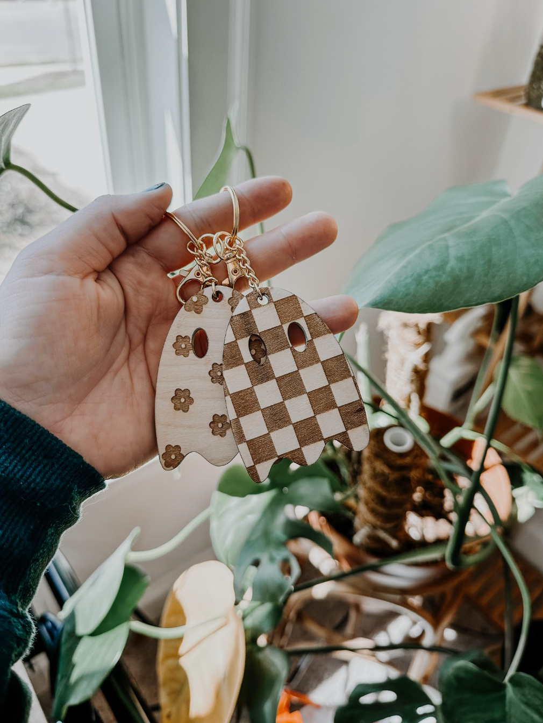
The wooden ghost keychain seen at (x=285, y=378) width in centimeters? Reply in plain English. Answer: Side to side, the width of the wooden ghost keychain seen at (x=285, y=378) is about 5.4 centimeters.
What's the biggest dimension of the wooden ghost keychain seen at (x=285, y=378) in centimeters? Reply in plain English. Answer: The estimate for the length of the wooden ghost keychain seen at (x=285, y=378) is 12.3 centimeters.
